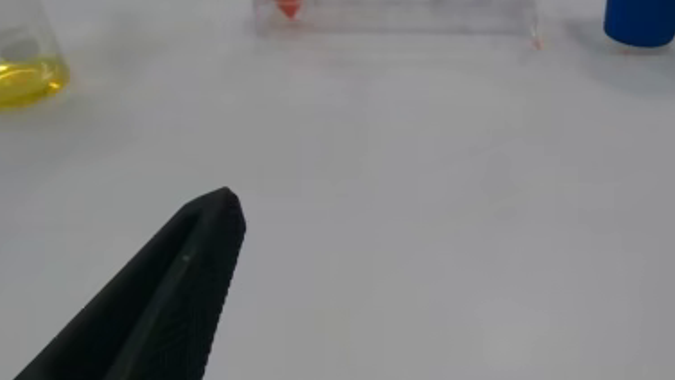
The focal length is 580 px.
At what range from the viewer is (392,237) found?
322 mm

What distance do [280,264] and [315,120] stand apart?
138mm

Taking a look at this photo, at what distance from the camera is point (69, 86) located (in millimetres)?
481

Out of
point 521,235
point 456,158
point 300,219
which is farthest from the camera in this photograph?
point 456,158

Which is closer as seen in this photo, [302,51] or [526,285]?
[526,285]

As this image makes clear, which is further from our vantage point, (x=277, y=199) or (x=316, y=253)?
(x=277, y=199)

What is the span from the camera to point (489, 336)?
263mm

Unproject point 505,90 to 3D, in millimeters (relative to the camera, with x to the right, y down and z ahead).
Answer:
(127, -75, 431)

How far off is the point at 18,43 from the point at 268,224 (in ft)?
0.769

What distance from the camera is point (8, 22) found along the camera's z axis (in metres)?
0.429

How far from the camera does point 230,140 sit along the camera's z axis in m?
0.407

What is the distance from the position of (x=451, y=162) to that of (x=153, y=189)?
0.602ft

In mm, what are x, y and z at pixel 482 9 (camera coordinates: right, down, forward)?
(127, -156, 505)

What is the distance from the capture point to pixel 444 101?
1.397 feet

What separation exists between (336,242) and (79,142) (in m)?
0.204

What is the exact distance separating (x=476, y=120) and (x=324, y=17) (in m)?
0.192

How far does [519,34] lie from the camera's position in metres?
0.499

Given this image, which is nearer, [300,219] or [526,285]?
[526,285]

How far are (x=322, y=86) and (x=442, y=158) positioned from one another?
0.416 ft

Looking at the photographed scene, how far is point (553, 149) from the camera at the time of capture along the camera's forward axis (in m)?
0.370

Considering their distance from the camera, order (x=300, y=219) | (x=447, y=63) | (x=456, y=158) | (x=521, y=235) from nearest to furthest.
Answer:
(x=521, y=235), (x=300, y=219), (x=456, y=158), (x=447, y=63)

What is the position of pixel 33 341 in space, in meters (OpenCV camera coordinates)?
(-0.140, 0.072, 0.289)

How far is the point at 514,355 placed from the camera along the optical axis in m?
0.254
